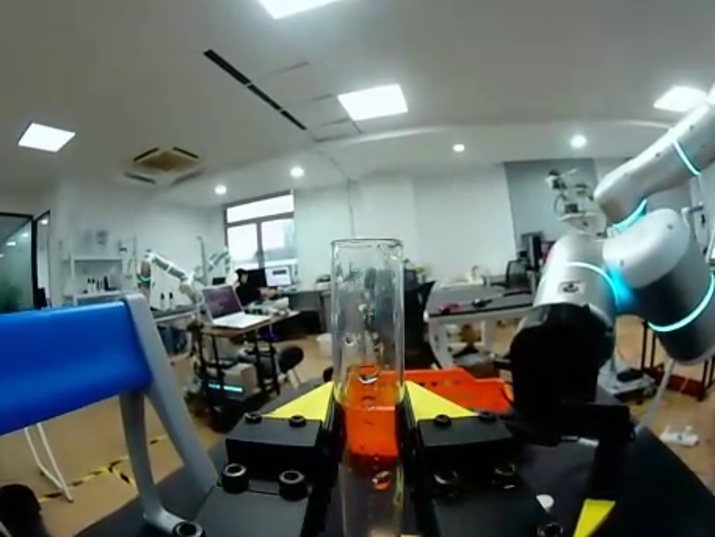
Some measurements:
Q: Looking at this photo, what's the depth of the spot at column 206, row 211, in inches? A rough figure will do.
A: 229 in
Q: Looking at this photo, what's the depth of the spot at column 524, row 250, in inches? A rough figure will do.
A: 189 in
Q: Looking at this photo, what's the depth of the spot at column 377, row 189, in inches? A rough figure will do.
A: 206 in
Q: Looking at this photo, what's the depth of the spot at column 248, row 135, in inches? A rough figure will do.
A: 135 in
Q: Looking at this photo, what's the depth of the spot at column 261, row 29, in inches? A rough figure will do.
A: 68 in
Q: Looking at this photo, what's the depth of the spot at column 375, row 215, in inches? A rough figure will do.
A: 206 in
